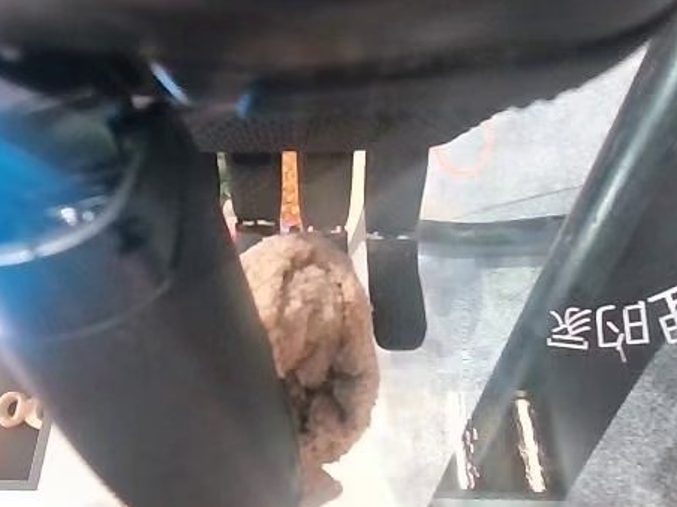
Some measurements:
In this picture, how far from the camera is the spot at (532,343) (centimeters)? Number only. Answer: 29.1
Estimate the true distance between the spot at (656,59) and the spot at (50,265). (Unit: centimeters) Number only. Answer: 30.1
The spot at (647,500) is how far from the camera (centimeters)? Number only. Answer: 22.4
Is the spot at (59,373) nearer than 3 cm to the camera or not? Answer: no
